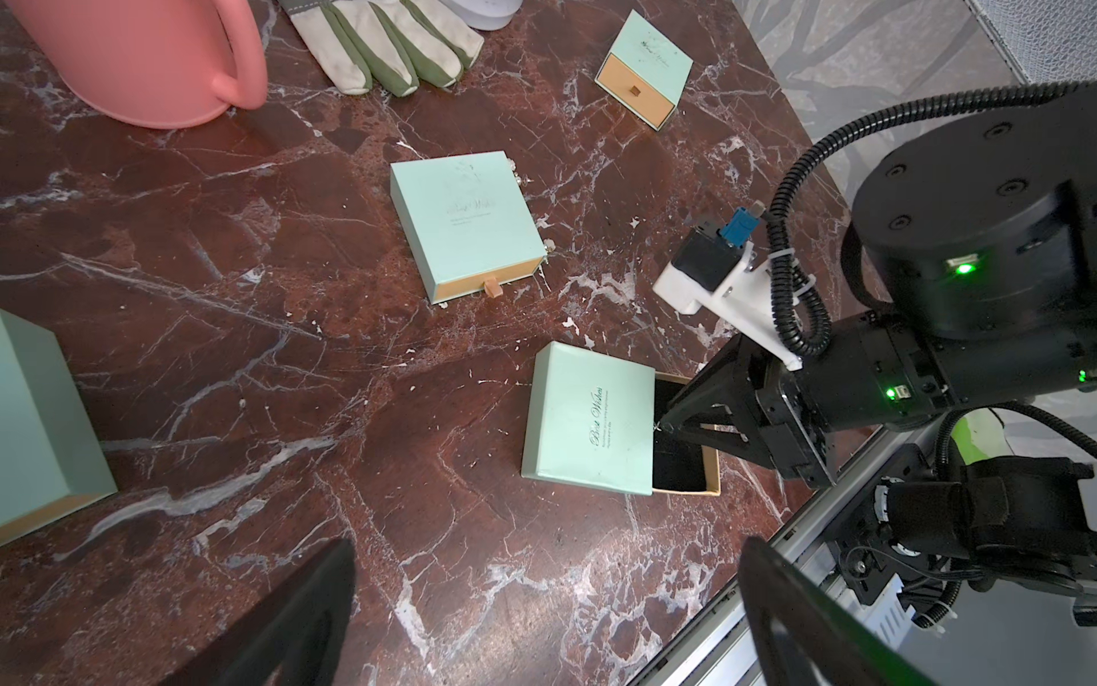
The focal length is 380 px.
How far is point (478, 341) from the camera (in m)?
0.302
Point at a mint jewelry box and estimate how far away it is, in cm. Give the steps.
Position in the image: (596, 444)
Edges: (617, 491), (637, 363)
Size in the image = √((637 − 617)² + (491 − 363)²) = 130 px
Real size ≈ 9.1 cm
Depth = focal length × real size ÷ size in the image = 380 × 9.1 ÷ 130 = 26.6 cm
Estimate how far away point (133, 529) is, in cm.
20.2
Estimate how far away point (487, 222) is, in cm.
29.3
